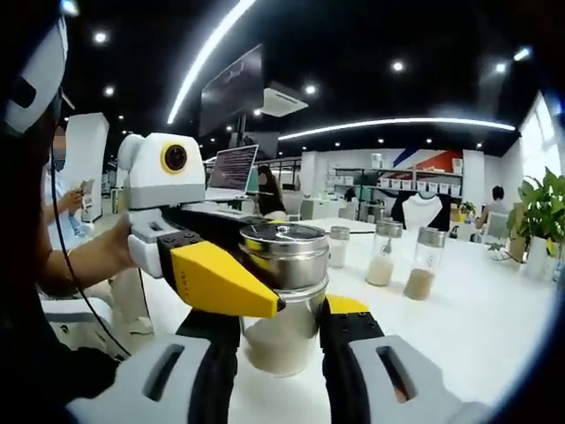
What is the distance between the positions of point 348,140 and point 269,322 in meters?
6.08

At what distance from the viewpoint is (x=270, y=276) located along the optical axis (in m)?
0.07

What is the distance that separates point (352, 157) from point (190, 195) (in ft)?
19.16

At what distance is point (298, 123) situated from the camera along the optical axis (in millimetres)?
4630

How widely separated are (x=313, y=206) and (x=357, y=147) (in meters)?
3.02

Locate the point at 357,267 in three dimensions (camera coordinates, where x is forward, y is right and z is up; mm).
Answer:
(400, 179, -131)

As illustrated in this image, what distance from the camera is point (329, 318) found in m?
0.08

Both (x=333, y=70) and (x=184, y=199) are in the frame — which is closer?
(x=184, y=199)

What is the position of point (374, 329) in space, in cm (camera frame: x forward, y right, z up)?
(6.4, 4.2, -5.3)

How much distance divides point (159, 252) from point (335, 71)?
328.3 cm

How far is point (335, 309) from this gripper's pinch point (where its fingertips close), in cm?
4.8

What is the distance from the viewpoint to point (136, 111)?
3064 millimetres

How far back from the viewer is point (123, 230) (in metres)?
0.12

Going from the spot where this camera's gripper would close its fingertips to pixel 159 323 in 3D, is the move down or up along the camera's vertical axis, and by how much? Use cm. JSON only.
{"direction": "down", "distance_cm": 8.0}

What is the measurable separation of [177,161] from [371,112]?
4447 millimetres

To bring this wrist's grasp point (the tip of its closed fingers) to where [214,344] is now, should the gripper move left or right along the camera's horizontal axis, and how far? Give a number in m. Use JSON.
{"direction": "left", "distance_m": 0.037}

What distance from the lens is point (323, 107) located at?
3.58m

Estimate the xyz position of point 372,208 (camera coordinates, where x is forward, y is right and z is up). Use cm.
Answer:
(473.2, 254.6, 10.1)

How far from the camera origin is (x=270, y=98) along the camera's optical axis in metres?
2.86

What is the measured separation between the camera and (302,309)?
0.07 meters

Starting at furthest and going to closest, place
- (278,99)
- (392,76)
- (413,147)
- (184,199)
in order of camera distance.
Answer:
(413,147), (278,99), (392,76), (184,199)

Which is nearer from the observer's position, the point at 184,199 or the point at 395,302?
the point at 184,199

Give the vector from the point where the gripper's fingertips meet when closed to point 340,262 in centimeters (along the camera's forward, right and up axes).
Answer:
(25.9, 11.9, -5.8)

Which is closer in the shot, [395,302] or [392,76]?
[395,302]

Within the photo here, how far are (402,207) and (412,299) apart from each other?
108.4 cm

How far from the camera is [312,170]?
5.71 metres

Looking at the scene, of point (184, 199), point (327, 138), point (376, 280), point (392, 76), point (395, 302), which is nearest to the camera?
point (184, 199)
